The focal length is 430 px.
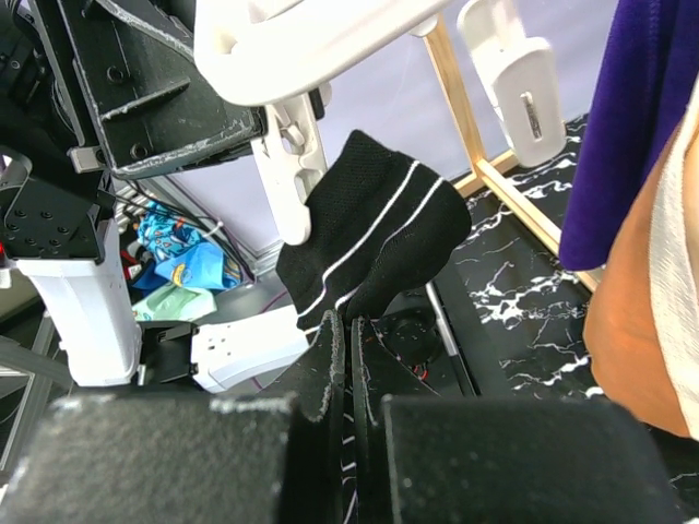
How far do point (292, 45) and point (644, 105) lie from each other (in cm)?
26.6

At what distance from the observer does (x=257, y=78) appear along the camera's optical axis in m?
0.103

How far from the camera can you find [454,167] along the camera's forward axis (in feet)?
2.363

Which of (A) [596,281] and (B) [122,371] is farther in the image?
(A) [596,281]

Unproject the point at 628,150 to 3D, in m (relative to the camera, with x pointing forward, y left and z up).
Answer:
(0.291, -0.189, 0.080)

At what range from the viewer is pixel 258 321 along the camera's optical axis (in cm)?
45.3

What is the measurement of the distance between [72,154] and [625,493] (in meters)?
0.203

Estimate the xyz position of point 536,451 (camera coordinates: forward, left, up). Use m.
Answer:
(0.031, -0.013, -0.014)

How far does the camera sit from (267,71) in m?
0.101

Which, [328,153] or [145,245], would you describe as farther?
[145,245]

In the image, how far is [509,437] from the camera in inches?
1.26

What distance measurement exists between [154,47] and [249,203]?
570 millimetres

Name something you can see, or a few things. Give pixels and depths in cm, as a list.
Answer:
- dangling clip (291, 180): 14.0 cm
- black striped sock (371, 245): 14.6 cm
- purple sock (646, 120): 27.4 cm

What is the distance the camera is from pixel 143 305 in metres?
0.767

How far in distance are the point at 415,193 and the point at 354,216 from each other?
2.2 centimetres

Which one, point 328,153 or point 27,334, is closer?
point 328,153

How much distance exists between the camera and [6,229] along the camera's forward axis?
0.872ft

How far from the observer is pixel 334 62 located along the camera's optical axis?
0.095 metres
